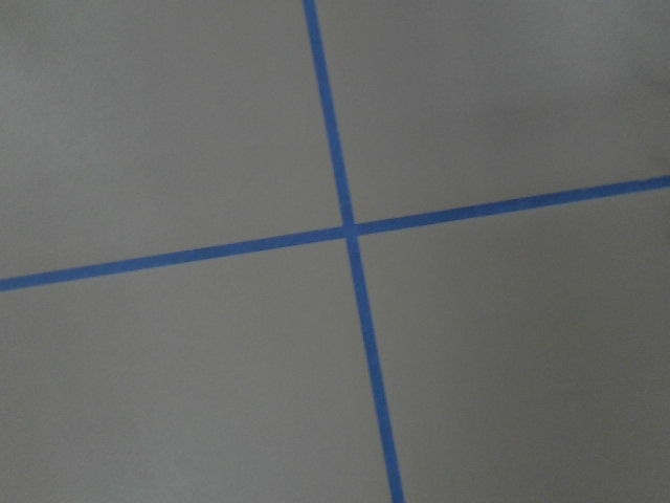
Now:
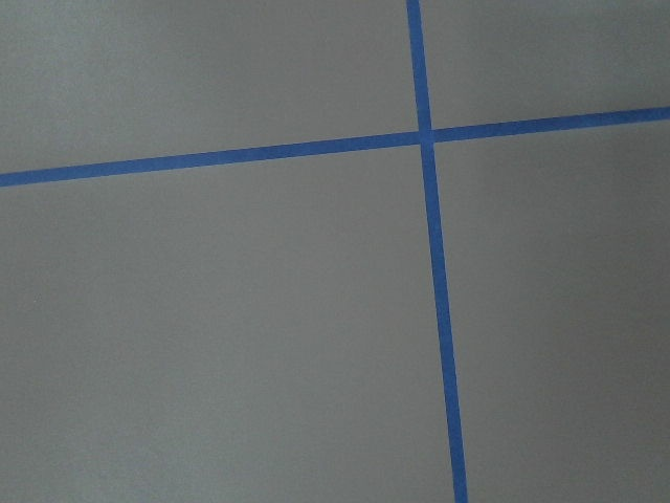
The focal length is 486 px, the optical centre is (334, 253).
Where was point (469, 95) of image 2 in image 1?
[388, 190]
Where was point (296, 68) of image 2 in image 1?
[226, 173]
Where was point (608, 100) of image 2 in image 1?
[518, 187]
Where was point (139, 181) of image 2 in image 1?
[84, 287]
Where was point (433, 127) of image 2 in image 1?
[356, 222]
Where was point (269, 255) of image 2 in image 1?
[209, 350]
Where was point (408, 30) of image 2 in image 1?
[328, 133]
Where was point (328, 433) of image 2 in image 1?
out of view
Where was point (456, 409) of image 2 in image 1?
[396, 488]
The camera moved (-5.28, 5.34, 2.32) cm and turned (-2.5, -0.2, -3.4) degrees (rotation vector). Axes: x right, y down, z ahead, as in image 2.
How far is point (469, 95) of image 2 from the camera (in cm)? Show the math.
Same point in image 1: (388, 190)
Lens distortion: small
Without the rotation = (388, 190) rotated by (2.5, 0.2, 3.4) degrees = (394, 172)
Parallax in y = 172 − 95 = 77 px
Pixels from centre = 172 − 253 = -81 px
Depth = (focal length × move down − pixels from centre × move ahead) / parallax = (486 × 5.34 − (-81) × 2.32) / 77 = (2595.24 − (-187.92)) / 77 = 2783.16 / 77 = 36.1 cm
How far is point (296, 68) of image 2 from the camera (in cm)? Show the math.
Same point in image 1: (226, 173)
Lens distortion: small
Without the rotation = (226, 173) rotated by (2.5, 0.2, 3.4) degrees = (232, 145)
Parallax in y = 145 − 68 = 77 px
Pixels from centre = 145 − 253 = -108 px
Depth = (focal length × move down − pixels from centre × move ahead) / parallax = (486 × 5.34 − (-108) × 2.32) / 77 = (2595.24 − (-250.56)) / 77 = 2845.8 / 77 = 37.0 cm
